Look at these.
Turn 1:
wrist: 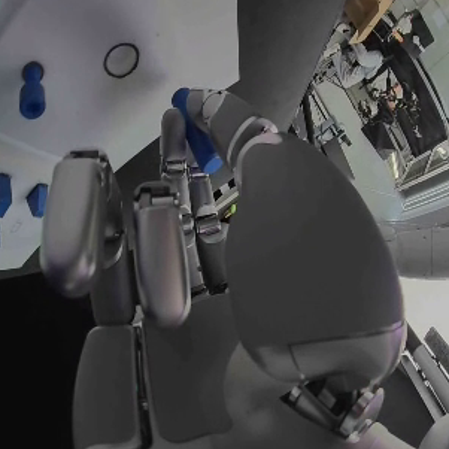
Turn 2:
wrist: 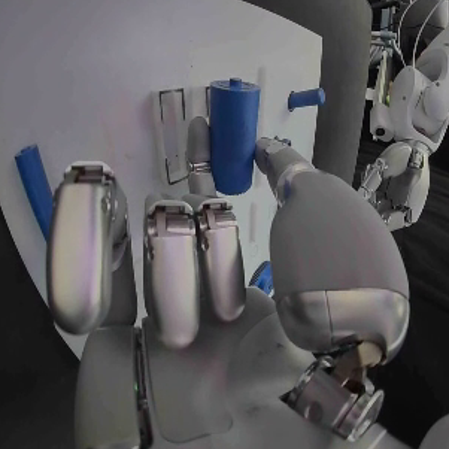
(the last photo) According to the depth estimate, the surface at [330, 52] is 264 millimeters from the camera.
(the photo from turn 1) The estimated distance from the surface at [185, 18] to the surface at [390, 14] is 2739 millimeters.
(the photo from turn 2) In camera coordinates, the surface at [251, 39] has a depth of 152 millimeters.
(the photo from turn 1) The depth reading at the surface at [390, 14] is 1177 millimeters.
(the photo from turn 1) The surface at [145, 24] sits 83 millimeters from the camera.
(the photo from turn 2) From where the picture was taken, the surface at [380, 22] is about 735 millimeters away.
